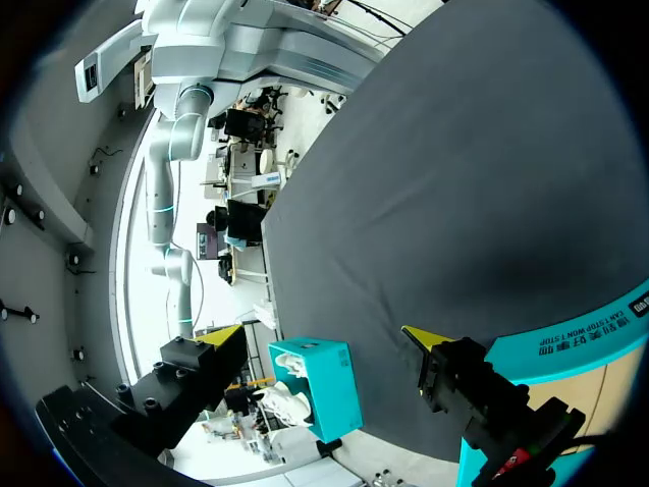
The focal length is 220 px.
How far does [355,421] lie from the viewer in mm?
478

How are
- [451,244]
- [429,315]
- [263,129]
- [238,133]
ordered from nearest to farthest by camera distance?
[451,244] < [429,315] < [238,133] < [263,129]

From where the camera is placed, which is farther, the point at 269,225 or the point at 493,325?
the point at 269,225

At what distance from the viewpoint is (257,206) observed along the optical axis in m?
2.564

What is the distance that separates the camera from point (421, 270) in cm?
36.9

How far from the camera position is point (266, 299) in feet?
10.756

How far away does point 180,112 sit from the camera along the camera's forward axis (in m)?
0.456

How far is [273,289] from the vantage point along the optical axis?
1.102 m

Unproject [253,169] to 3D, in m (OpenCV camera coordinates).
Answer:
(-1.223, -1.277, 3.416)

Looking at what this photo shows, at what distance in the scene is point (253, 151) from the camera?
3530mm

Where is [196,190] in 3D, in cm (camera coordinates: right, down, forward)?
(-223.6, -94.7, 320.1)

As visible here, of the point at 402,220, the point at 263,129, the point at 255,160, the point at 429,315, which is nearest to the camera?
the point at 429,315

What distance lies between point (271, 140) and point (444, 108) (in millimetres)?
3745

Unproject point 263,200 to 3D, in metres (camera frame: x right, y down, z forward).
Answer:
(-1.109, -0.791, 3.758)

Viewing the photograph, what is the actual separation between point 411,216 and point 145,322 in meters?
3.527

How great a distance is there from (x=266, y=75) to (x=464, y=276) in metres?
0.917

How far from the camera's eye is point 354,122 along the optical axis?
513 millimetres

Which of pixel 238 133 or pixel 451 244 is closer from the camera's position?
pixel 451 244

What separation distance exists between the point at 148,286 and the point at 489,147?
12.066 feet

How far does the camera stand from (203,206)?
125.90 inches

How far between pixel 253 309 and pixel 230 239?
1339 millimetres

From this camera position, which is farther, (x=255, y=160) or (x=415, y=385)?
(x=255, y=160)

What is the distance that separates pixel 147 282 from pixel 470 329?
11.832ft
